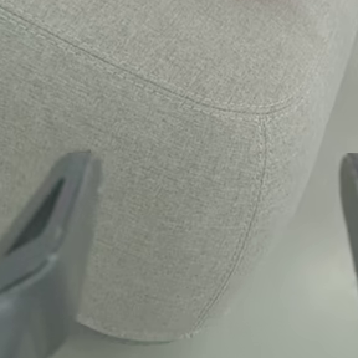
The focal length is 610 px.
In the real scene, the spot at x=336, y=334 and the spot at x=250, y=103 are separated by 41.6 centimetres, point to point.
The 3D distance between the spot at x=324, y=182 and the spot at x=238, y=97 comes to 52.9 centimetres.
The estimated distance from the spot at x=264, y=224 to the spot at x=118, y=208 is 10.4 centimetres.
